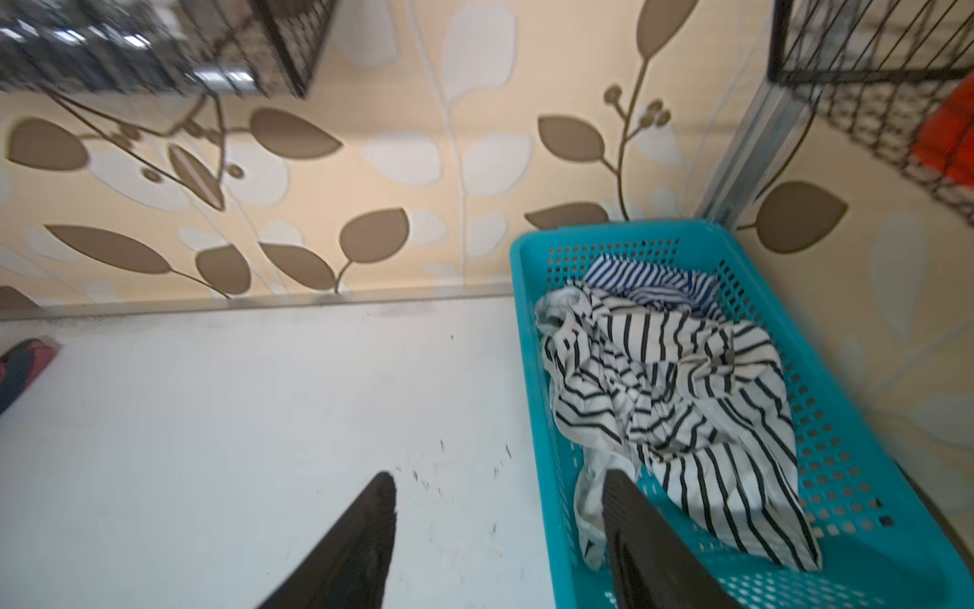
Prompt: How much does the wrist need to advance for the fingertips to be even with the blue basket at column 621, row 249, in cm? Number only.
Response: 34.9

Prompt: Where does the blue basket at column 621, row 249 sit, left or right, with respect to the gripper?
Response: right

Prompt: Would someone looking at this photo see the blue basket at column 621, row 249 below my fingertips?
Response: no

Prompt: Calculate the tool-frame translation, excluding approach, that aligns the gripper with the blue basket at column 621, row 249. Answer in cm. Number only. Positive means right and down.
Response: (16.0, 5.1)

